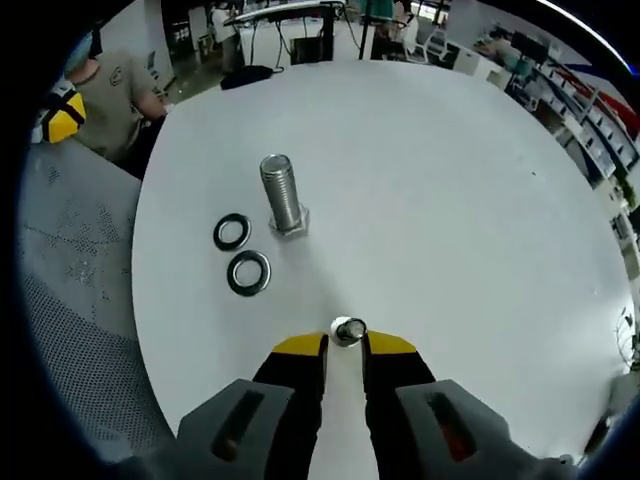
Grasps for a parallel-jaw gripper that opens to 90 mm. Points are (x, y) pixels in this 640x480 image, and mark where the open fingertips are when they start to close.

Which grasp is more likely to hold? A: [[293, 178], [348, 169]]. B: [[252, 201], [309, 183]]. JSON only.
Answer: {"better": "B", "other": "finger_hits_object"}

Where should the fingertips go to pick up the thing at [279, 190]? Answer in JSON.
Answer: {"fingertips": [[239, 208], [327, 187]]}

